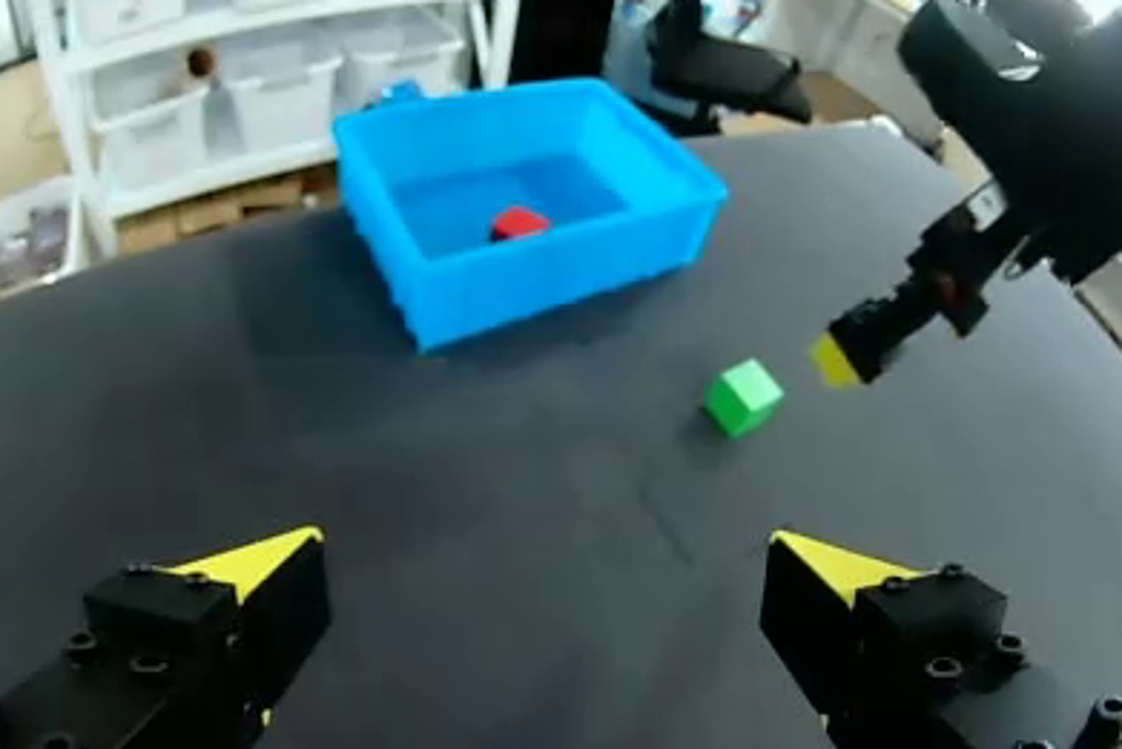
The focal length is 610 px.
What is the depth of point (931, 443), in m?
0.368
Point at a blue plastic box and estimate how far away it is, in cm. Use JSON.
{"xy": [561, 147], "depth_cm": 50.6}
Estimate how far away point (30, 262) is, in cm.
104.0
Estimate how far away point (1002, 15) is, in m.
1.855
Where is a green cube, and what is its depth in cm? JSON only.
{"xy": [744, 391], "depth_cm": 33.7}
